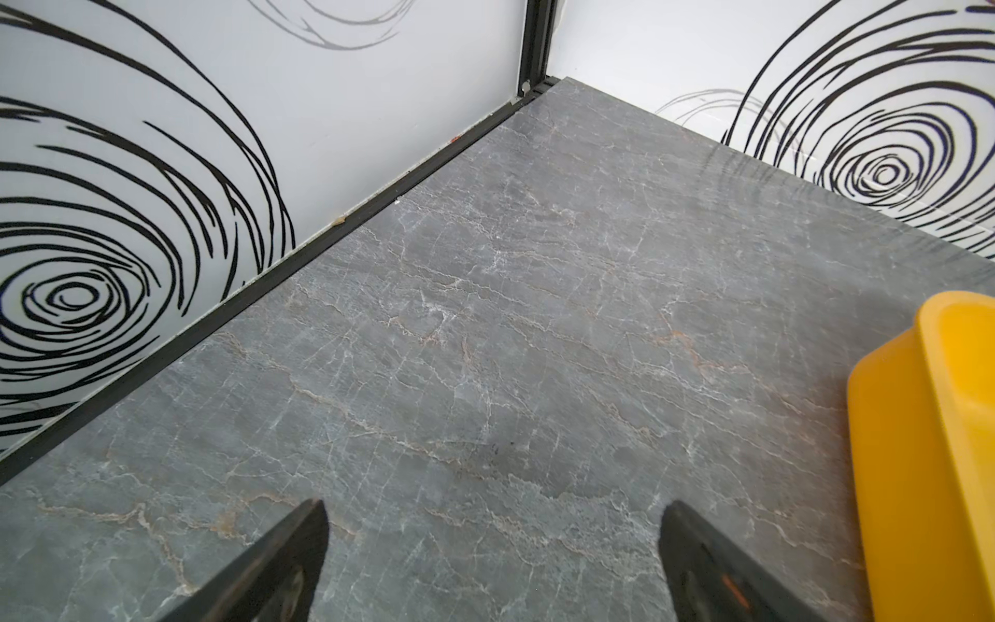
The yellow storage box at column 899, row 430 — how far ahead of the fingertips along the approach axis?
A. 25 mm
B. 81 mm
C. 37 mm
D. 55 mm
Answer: B
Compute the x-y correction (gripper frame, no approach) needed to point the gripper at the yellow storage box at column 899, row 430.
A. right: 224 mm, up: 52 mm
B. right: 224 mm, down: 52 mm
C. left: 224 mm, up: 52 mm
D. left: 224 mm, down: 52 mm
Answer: B
